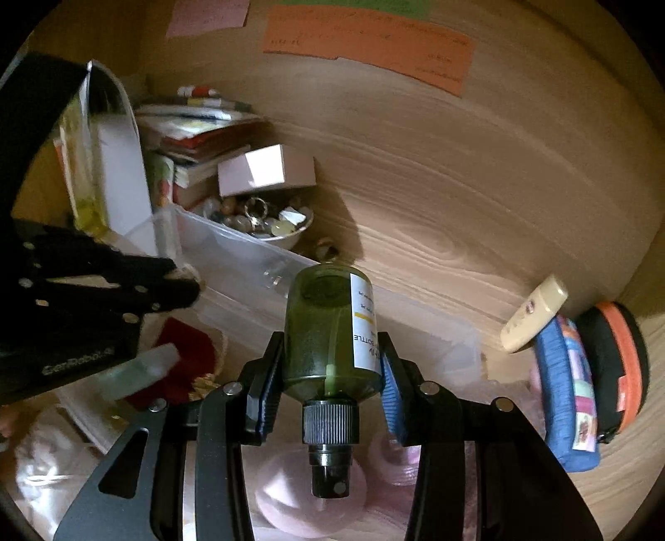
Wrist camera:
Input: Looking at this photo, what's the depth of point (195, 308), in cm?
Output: roughly 20.6 cm
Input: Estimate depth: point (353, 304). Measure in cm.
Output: roughly 10.0 cm
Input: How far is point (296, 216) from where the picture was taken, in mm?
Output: roughly 230 mm
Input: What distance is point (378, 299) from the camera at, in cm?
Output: roughly 16.5 cm
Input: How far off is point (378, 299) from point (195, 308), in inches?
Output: roughly 6.1 in
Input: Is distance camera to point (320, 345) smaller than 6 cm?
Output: no
